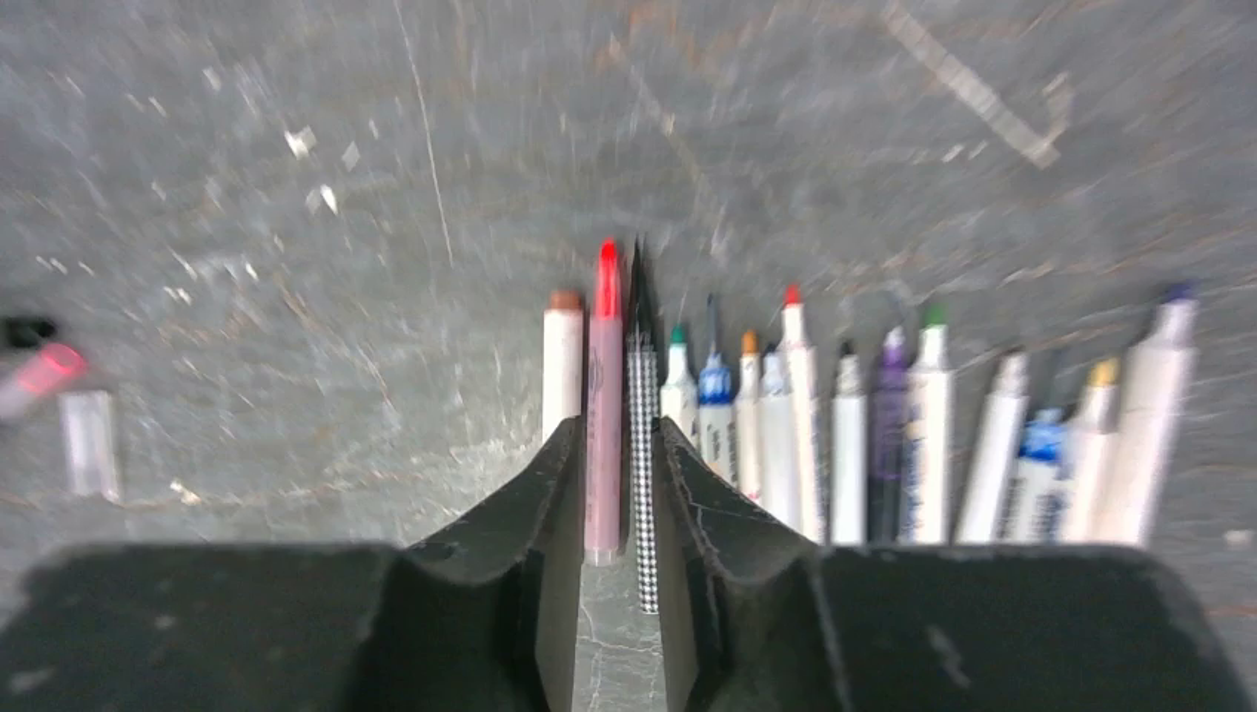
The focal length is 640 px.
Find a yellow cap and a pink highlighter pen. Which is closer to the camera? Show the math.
Yellow cap: at (1102, 378), depth ≈ 18.5 cm
Pink highlighter pen: at (604, 319), depth ≈ 20.9 cm
Comparison: 18.5 < 20.9
Answer: yellow cap
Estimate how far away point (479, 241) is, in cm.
22.5
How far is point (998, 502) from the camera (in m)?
0.188
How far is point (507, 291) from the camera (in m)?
0.223
